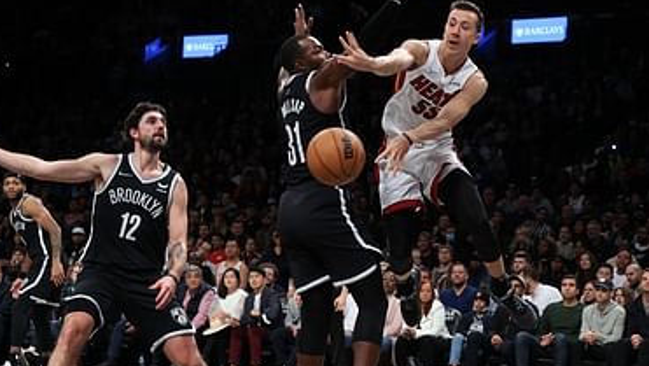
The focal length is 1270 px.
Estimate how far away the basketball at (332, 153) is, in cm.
594.7
